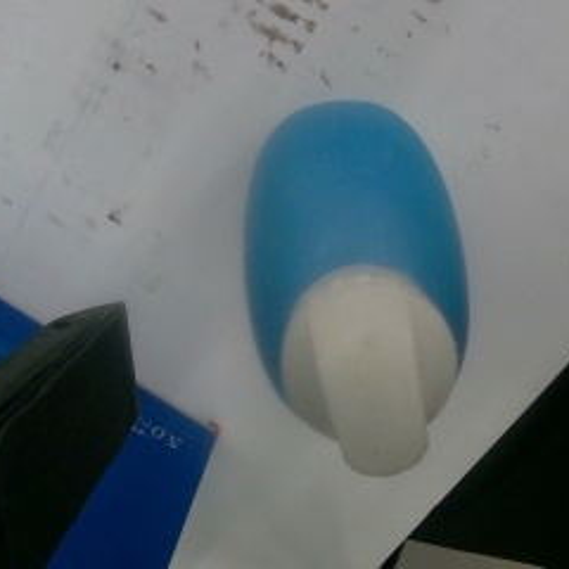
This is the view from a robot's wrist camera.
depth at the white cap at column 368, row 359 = 86 millimeters.
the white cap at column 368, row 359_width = 32 millimeters.
